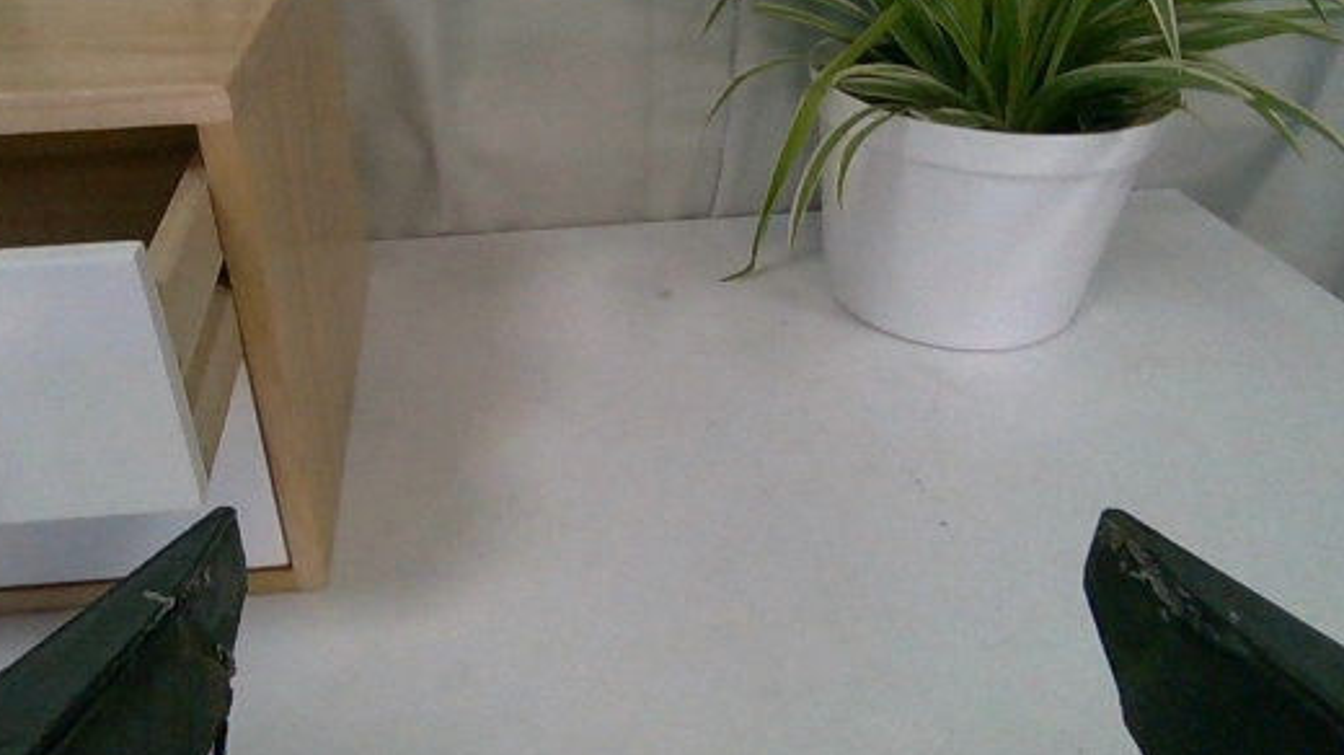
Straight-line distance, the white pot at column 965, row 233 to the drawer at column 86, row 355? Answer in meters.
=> roughly 0.411 m
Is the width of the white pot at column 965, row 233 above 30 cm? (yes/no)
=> No.
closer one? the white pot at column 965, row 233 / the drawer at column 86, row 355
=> The drawer, it seems.
